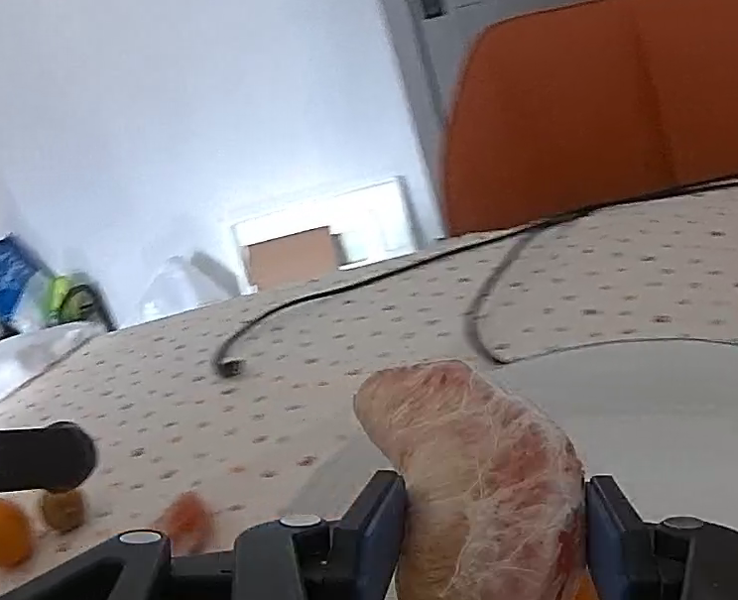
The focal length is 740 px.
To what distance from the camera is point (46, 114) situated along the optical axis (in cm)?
190.8

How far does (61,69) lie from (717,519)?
2.026m

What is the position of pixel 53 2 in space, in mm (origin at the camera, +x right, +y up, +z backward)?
(-892, 797, -1784)

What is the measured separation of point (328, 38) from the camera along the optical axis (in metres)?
1.733

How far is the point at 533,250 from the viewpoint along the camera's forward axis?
0.533 metres

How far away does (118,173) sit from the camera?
1.947 m

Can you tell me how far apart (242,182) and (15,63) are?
779 millimetres

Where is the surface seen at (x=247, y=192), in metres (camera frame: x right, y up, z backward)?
(-0.322, 0.278, -1.914)

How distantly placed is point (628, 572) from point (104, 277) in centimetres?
214.5

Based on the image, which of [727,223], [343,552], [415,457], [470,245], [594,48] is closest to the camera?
[343,552]

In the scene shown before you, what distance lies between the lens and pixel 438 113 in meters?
1.747

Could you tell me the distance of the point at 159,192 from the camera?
1.951m

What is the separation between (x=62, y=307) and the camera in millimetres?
1924

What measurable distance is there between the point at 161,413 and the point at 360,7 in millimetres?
1446

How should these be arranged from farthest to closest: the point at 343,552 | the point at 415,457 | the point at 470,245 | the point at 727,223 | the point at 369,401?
the point at 470,245
the point at 727,223
the point at 369,401
the point at 415,457
the point at 343,552

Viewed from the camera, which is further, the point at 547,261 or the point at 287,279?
the point at 287,279

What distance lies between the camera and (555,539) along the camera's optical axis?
4.68 inches

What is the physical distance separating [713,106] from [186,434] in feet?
2.030

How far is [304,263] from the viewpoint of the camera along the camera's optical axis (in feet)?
6.230

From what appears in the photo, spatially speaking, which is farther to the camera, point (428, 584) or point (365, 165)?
point (365, 165)

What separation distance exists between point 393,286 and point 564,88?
33.9 centimetres

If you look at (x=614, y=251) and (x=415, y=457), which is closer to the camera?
(x=415, y=457)

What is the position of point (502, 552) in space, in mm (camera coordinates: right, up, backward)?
(21, -42, -117)
